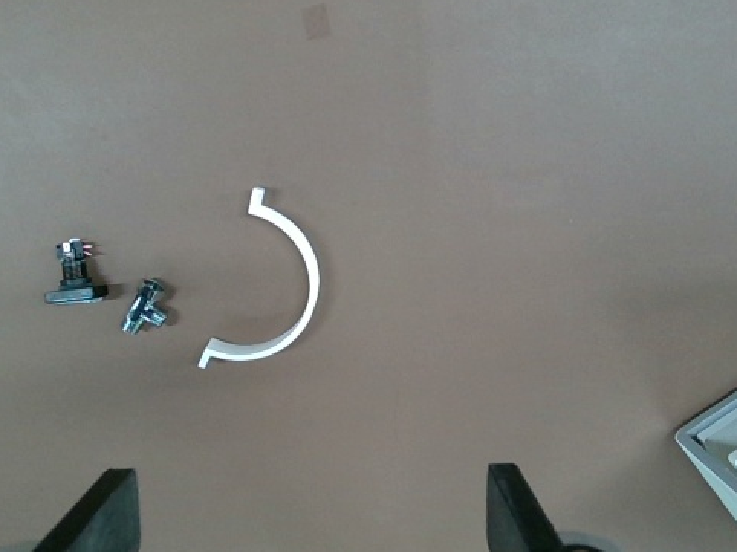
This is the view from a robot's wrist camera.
(1) the depth at the spot at (x=561, y=112)? Report lengths in cm.
Solution: The spot at (x=561, y=112) appears at a camera distance of 56.8 cm.
(2) Can you tell how far the spot at (x=538, y=51) is from the camera? Report lengths in cm.
Solution: The distance between the lens and the spot at (x=538, y=51) is 55.5 cm.
(3) Estimate the true distance between the spot at (x=696, y=375) and the spot at (x=28, y=253). Report lengths in cm.
Solution: The Euclidean distance from the spot at (x=696, y=375) to the spot at (x=28, y=253) measures 70.6 cm.
(4) depth of the spot at (x=696, y=375)
Report lengths in cm.
Solution: From the lens, the spot at (x=696, y=375) is about 63.1 cm away.
